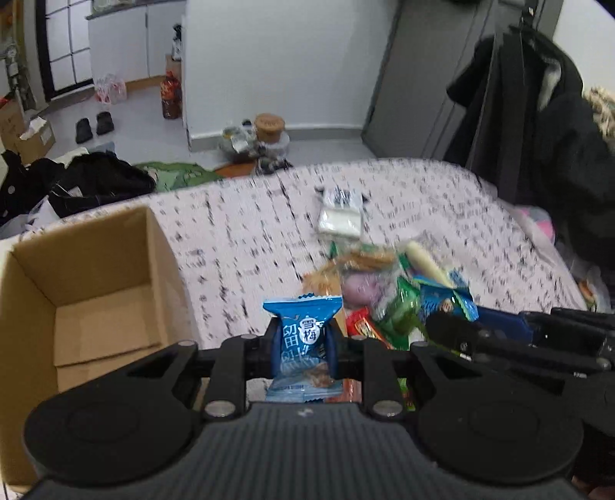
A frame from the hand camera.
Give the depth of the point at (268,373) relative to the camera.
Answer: 3.8 in
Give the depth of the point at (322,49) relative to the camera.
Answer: 41.3 in
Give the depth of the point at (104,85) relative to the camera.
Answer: 56.6 in
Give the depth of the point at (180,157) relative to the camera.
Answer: 46.8 in
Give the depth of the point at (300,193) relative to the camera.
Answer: 14.6 in
